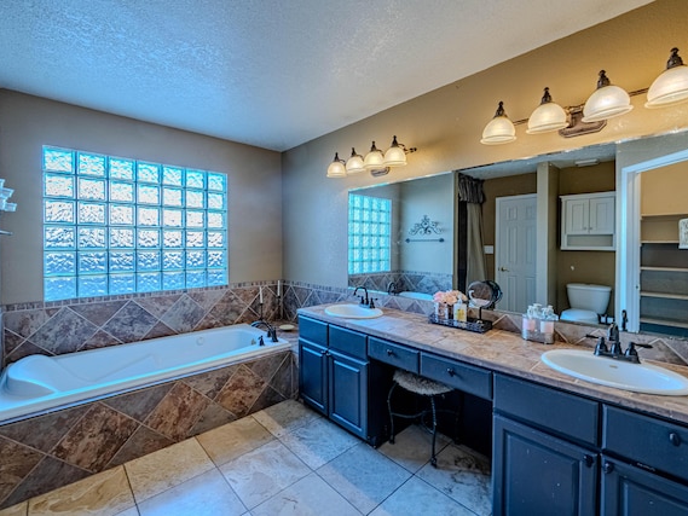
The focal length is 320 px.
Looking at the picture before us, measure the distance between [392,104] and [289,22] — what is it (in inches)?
48.2

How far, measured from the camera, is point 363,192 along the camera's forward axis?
3058mm

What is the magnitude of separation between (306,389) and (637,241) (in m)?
2.42

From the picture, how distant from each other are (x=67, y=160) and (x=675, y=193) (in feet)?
13.2

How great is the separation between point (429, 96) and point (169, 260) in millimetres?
2791

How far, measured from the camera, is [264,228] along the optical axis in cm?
387

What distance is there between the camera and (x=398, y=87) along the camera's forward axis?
94.5 inches

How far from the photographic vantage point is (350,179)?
3.15 m

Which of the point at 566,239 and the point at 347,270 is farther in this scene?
the point at 347,270

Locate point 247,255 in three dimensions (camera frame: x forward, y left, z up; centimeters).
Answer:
(373, 112, 3)

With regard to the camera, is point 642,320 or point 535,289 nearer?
point 642,320

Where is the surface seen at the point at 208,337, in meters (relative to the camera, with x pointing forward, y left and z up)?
(3.27, 1.38, -0.81)

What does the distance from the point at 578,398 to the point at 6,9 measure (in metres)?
3.16

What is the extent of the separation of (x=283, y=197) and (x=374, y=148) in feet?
5.37

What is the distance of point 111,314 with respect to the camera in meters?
2.83

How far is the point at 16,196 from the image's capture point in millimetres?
2400

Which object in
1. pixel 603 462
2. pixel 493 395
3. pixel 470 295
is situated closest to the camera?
pixel 603 462

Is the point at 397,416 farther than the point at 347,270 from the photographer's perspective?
No

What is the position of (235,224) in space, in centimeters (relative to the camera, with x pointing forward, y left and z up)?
(363, 123, 38)

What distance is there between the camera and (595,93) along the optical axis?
1589 mm

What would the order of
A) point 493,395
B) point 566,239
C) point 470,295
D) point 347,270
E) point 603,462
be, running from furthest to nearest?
point 347,270 > point 470,295 > point 566,239 > point 493,395 > point 603,462

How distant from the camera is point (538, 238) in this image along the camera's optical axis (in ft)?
6.50

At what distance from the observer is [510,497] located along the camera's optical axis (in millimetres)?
1508
